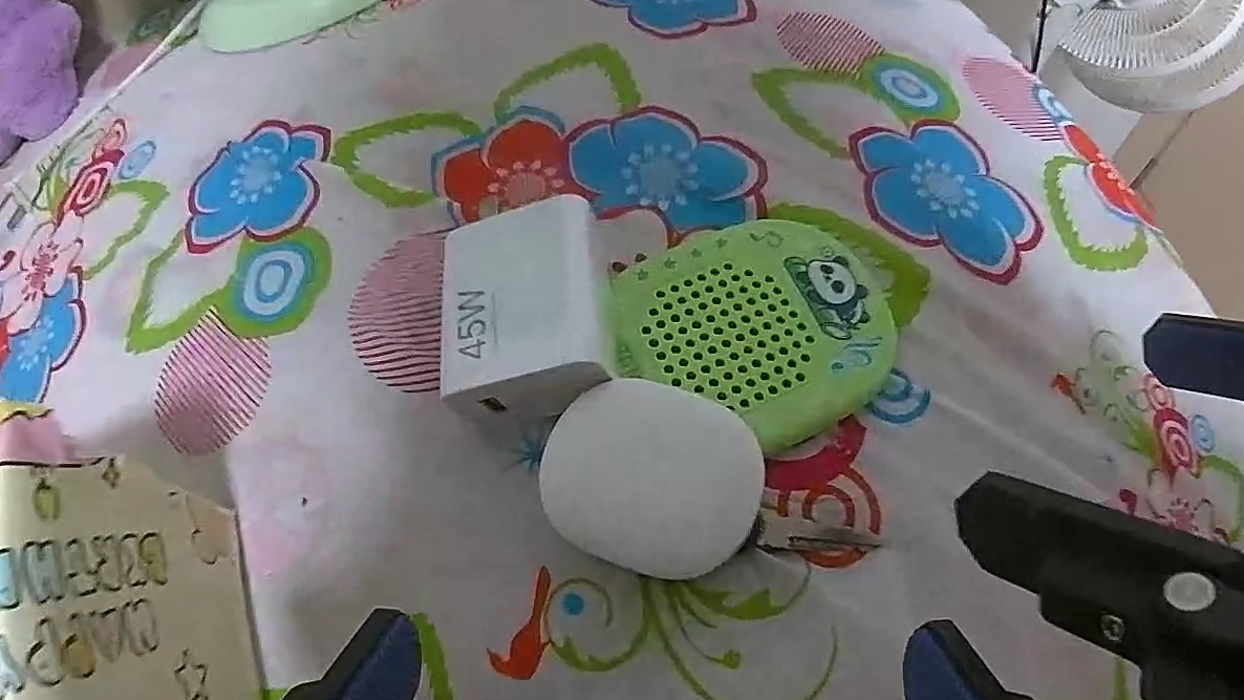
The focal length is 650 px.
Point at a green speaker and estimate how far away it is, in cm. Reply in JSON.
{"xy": [752, 332], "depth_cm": 19.2}
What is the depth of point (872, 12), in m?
0.273
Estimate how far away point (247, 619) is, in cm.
16.1
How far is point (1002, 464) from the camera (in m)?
0.185
